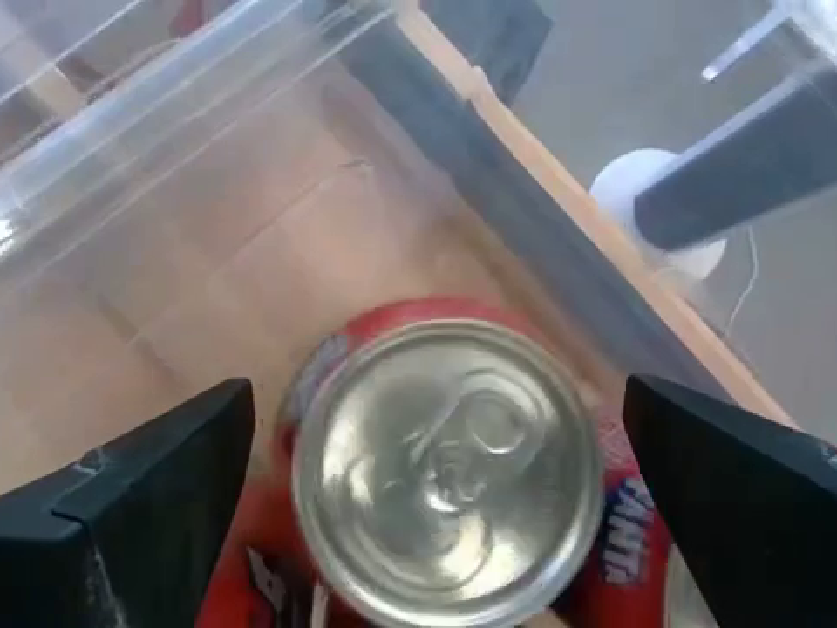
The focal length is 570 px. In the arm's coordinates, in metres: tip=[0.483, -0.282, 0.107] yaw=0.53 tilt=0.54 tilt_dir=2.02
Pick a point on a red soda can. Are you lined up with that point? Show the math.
Red soda can: at (445, 471)
Where the gripper would land: (453, 410)
Offset right in the image ≈ -0.002 m
Offset up in the image ≈ -0.010 m
Image right, in the arm's axes = (cos(yaw), sin(yaw)) = (cos(0.53), sin(0.53)) = (0.863, 0.506)
Image up, in the arm's axes = (-sin(yaw), cos(yaw)) = (-0.506, 0.863)
Move = offset right × image right + offset up × image up = -0.002 × (0.863, 0.506) + (-0.010) × (-0.506, 0.863) = (0.003, -0.010) m
New position = tip + move = (0.483, -0.282) + (0.003, -0.010) = (0.486, -0.292) m
Length of the move = √(0.003² + (-0.010)²) = 0.010 m
Lined up (within 0.02 m)? 0.010 < 0.02, so yes
